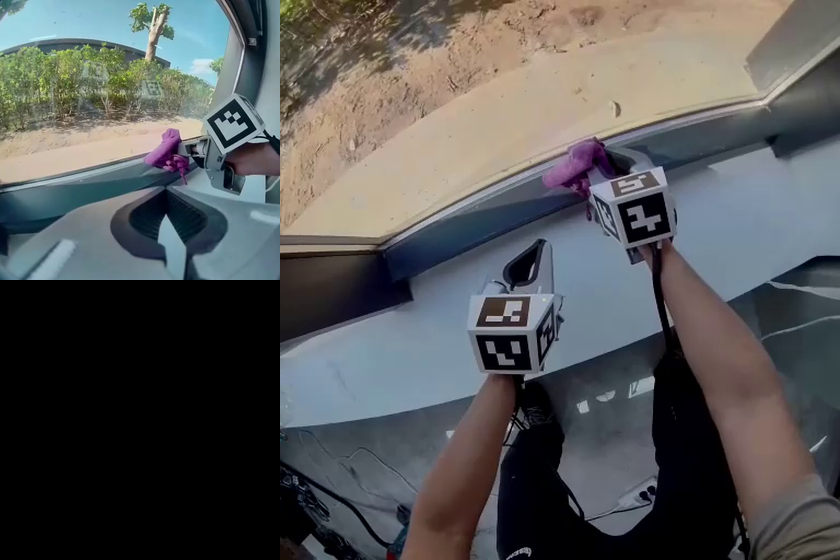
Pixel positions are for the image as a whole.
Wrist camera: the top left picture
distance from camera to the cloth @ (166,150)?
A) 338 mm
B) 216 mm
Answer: B)
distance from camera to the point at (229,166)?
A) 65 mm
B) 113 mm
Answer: B)
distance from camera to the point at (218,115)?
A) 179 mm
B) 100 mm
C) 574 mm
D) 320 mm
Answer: B)
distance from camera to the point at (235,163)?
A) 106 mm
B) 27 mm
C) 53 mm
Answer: A)
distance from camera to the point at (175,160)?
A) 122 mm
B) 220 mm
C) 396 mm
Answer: B)
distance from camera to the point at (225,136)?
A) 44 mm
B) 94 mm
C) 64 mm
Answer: B)
